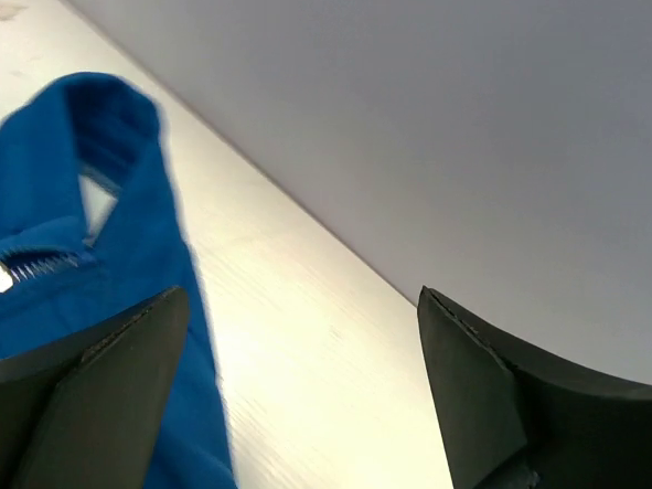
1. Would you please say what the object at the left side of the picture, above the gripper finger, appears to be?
Blue fabric item with a zipper
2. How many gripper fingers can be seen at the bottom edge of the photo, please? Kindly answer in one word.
Two
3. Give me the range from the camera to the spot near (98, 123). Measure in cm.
30.2
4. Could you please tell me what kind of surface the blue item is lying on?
A pale cream surface
